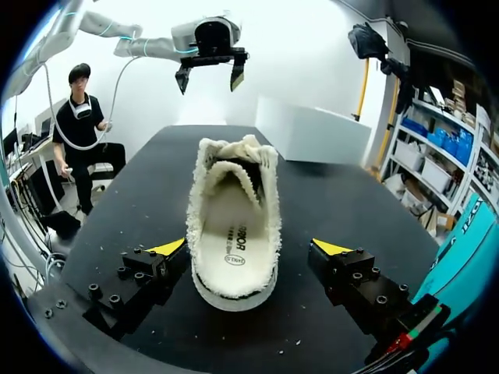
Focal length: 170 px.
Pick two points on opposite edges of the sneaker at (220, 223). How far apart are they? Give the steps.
Actual span ≈ 7.9 cm
Endpoints: (187, 223), (281, 223)
Span in pixels = 281 − 187 = 94 px
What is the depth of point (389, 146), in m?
1.564
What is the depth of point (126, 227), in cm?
16.5
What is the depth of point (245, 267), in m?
0.118
